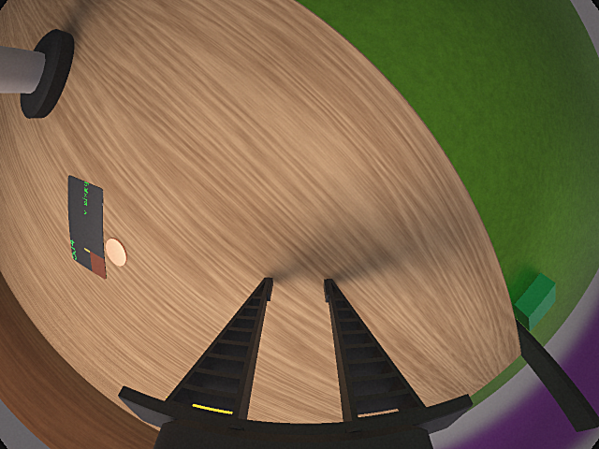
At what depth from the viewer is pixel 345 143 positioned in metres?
0.121

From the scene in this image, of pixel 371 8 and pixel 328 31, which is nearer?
pixel 328 31

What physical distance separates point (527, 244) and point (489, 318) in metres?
1.887

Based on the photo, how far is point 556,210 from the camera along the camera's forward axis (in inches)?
42.10

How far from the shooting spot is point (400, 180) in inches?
4.98

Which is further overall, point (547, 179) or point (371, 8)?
point (547, 179)

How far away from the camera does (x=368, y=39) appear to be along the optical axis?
32.55 inches

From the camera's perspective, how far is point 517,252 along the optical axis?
118.2 centimetres

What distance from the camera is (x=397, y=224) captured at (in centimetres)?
13.5

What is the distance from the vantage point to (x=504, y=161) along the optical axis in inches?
38.83

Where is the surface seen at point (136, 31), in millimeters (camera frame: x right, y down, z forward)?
(-117, -138, 91)

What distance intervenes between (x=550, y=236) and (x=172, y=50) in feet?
8.349

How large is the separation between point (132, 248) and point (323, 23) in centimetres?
20.1

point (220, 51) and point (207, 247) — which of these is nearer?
point (220, 51)

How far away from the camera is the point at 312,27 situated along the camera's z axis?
9.8 centimetres

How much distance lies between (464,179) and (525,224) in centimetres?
80.5

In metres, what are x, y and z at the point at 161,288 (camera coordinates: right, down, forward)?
(-0.108, 0.050, 0.152)

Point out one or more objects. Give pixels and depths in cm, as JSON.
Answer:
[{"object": "card", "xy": [86, 224], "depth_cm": 13.6}, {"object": "coin", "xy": [116, 252], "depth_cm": 14.1}]
